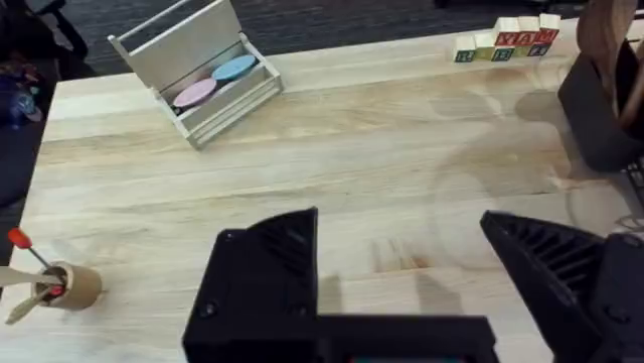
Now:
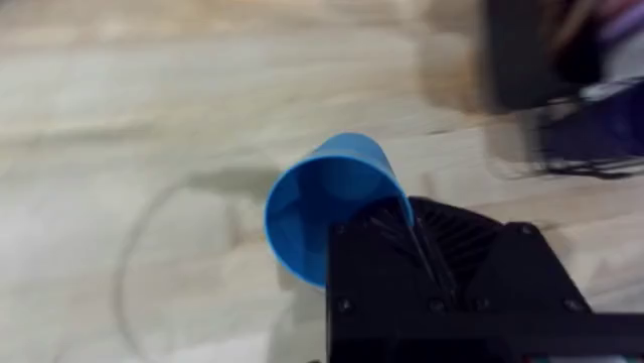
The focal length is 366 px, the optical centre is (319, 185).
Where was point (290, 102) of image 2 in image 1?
[413, 173]
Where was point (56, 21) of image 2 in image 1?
[267, 130]
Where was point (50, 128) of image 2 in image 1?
[259, 192]
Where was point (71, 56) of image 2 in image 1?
[274, 149]
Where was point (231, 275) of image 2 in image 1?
[373, 297]
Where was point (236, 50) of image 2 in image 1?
[375, 141]
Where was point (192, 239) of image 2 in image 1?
[344, 268]
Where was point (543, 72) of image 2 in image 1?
[617, 137]
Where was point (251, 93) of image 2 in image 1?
[385, 168]
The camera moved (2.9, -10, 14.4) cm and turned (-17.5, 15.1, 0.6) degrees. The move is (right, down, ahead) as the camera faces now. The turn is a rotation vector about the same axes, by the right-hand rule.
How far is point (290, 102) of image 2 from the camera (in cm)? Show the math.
Match in image 1: (413, 173)
Lens distortion: small
Corrected for the turn = (413, 173) rotated by (17.5, -15.1, -0.6) degrees = (316, 57)
Parallax in y = 57 - 102 = -45 px
Pixels from centre = 57 - 185 = -128 px
Depth = (focal length · move down - pixels from centre · move ahead) / parallax = (366 · (-10) - (-128) · 14.4) / (-45) = (-3660 - (-1843.2)) / (-45) = -1816.8 / (-45) = 40.4 cm
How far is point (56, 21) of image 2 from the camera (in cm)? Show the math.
Match in image 1: (267, 130)
Lens distortion: small
Corrected for the turn = (267, 130) rotated by (17.5, -15.1, -0.6) degrees = (148, -4)
Parallax in x = 148 - 56 = 92 px
Pixels from centre = 148 - 319 = -171 px
Depth = (focal length · move right - pixels from centre · move ahead) / parallax = (366 · 2.9 - (-171) · 14.4) / 92 = (1061.4 - (-2462.4)) / 92 = 3523.8 / 92 = 38.3 cm
